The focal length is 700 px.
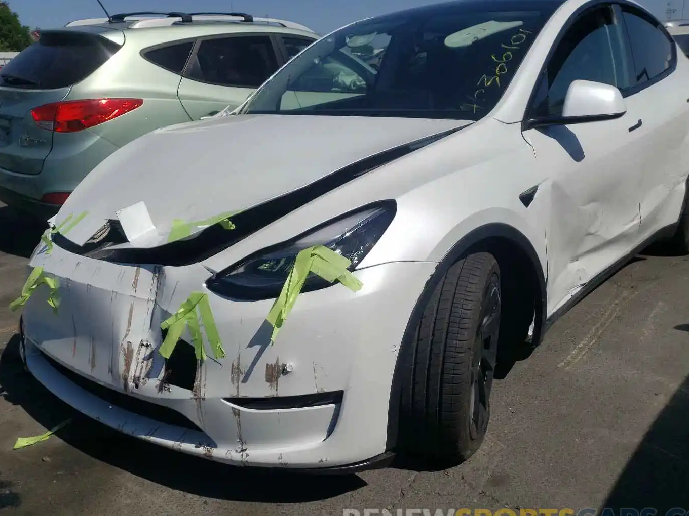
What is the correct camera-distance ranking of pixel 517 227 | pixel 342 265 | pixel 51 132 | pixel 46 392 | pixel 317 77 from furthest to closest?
1. pixel 51 132
2. pixel 317 77
3. pixel 46 392
4. pixel 517 227
5. pixel 342 265

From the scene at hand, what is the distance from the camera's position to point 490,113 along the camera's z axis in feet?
8.95

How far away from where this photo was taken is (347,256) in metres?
2.07

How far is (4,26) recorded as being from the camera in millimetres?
68192

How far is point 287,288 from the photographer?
6.57 ft

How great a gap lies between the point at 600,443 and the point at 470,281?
885mm

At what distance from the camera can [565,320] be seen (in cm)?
380

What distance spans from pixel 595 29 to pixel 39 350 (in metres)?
2.94

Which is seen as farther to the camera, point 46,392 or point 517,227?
point 46,392

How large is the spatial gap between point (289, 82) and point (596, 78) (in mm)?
1563

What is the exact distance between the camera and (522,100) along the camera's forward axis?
2.81 meters

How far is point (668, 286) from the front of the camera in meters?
4.28

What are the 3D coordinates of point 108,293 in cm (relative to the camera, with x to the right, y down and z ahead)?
(-75, 11, 223)

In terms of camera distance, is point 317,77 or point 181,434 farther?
point 317,77

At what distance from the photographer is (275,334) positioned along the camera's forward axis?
2.00m

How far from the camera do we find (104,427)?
2.56m

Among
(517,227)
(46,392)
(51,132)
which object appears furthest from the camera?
(51,132)

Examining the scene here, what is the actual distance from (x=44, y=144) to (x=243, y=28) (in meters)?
1.93

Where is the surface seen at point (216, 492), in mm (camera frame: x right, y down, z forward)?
(-438, 806, 2407)

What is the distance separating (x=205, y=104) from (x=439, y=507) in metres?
3.61

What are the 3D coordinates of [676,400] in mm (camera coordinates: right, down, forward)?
(1400, 602, 2934)

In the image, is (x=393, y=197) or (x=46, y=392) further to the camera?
(x=46, y=392)

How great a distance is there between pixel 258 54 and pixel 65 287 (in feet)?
12.1
